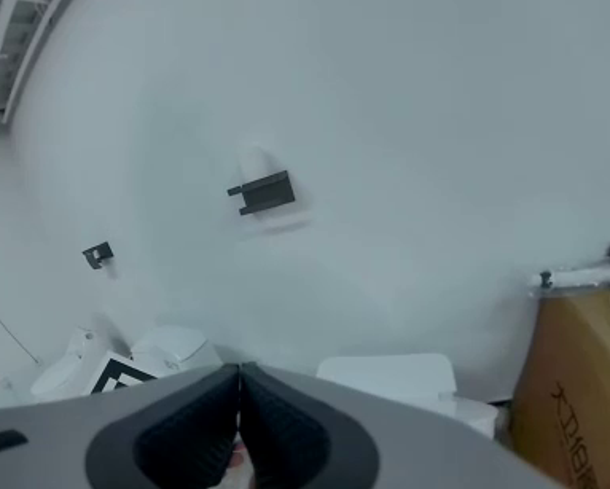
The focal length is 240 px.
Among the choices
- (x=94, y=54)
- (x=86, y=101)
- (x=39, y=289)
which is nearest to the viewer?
(x=94, y=54)

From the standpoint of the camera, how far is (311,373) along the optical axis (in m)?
0.973

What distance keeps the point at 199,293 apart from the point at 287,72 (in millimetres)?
908

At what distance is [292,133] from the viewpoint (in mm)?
665

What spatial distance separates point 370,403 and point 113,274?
156.6 cm

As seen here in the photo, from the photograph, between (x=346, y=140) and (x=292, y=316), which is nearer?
(x=346, y=140)

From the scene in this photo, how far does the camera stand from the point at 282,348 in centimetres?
96.2

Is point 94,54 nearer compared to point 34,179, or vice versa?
point 94,54

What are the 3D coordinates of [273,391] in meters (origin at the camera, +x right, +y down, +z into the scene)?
(-0.009, 0.054, 0.080)

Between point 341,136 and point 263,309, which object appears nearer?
point 341,136

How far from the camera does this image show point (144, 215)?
0.907 m

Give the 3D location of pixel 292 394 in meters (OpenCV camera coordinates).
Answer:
(-0.002, 0.054, 0.080)

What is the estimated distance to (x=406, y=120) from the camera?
59.3 centimetres

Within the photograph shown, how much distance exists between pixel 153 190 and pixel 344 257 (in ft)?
2.589

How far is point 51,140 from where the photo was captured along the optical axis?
899mm

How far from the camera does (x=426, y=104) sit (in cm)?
56.7

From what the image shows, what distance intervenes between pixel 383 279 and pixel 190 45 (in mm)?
984

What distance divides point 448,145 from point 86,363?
2.063 m

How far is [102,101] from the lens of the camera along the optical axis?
29.16 inches

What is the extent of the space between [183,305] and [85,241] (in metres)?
0.866

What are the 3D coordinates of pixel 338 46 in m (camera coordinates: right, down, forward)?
(0.116, -0.516, 0.553)

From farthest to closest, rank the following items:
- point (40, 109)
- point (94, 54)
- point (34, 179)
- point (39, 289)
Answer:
point (39, 289), point (34, 179), point (40, 109), point (94, 54)

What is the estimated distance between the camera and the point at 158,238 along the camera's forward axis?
93.0 cm
